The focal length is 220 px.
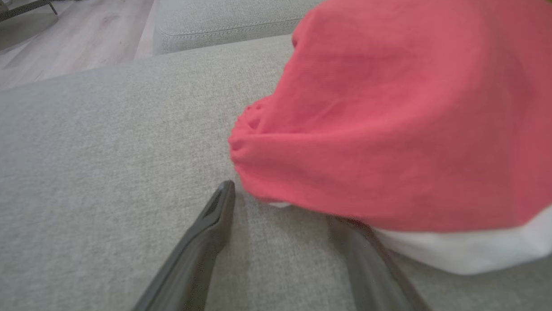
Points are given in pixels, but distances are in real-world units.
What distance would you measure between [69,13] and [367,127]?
7.865 ft

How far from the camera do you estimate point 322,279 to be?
80 millimetres

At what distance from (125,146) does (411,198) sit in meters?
0.149

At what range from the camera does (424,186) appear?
0.068 metres

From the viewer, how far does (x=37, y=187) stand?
0.377 feet

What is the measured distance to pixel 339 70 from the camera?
3.12 inches

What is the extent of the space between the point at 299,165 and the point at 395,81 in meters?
0.045

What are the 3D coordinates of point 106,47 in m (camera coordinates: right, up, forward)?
(-0.877, 0.557, 1.126)

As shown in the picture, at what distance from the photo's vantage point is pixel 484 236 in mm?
68

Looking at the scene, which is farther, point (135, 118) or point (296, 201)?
point (135, 118)

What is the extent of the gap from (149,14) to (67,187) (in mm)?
1753

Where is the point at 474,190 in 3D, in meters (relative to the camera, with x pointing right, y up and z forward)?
(0.063, -0.011, 0.067)

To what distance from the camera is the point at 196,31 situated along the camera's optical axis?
14.45 inches

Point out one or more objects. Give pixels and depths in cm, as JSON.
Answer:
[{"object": "garment", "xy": [393, 130], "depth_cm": 6.8}]

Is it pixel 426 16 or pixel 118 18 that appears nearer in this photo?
pixel 426 16

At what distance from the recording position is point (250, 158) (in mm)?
80

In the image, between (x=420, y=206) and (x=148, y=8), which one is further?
(x=148, y=8)

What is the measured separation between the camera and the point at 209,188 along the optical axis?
10.8 centimetres
